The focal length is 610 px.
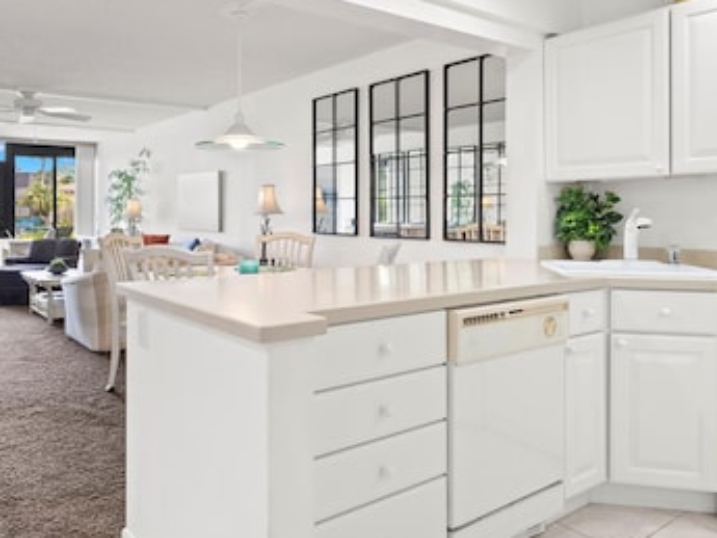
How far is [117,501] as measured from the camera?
2.43m

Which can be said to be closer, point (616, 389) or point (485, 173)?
point (616, 389)

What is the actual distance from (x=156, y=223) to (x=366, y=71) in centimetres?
495

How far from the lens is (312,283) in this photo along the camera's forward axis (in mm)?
2220

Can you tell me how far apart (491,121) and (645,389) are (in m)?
2.26

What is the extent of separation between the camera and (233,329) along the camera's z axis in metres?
1.47

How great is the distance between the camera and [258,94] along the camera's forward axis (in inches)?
257

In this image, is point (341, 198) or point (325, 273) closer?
point (325, 273)

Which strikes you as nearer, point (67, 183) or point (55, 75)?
point (55, 75)

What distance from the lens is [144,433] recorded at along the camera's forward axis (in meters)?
1.97

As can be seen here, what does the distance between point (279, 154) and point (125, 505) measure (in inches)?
174

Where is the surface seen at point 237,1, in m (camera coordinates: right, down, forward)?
(-0.80, -1.77, 3.78)

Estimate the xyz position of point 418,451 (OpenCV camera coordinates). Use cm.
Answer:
(17, 53, 188)

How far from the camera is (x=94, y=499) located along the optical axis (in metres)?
2.44

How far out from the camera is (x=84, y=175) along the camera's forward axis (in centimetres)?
1038

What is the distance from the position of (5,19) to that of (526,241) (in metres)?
3.87

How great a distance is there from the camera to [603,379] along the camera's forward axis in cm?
260

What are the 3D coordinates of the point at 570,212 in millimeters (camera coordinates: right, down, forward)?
(1136, -321, 3439)

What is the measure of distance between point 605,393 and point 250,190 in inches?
191

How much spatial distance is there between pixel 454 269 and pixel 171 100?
5.46 meters

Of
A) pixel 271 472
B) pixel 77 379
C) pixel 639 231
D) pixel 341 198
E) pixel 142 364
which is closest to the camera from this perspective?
pixel 271 472

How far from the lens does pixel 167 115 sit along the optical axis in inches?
317

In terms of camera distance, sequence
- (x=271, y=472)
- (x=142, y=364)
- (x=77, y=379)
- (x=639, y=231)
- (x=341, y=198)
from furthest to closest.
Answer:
1. (x=341, y=198)
2. (x=77, y=379)
3. (x=639, y=231)
4. (x=142, y=364)
5. (x=271, y=472)
